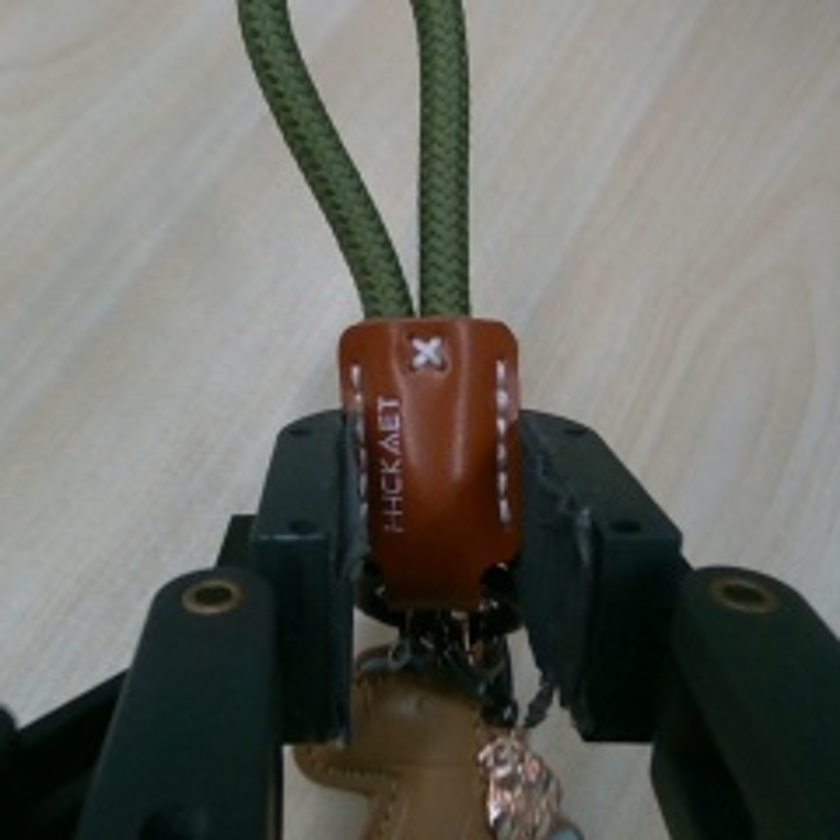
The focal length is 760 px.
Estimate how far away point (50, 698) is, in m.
0.134
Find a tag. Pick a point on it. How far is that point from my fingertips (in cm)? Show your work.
Where the fingertips would meet: at (435, 470), depth ≈ 11.4 cm
Tag: at (428, 383), depth ≈ 9.7 cm
Forward = object depth − fingertip depth = 9.7 − 11.4 = -1.7 cm
Right of the fingertips ≈ -0.2 cm
Down from the fingertips ≈ -1.2 cm
Total distance = √(forward² + right² + down²) = √((-1.7)² + (-0.2)² + (-1.2)²) = 2.1 cm
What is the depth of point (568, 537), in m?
0.081
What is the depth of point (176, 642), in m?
0.064
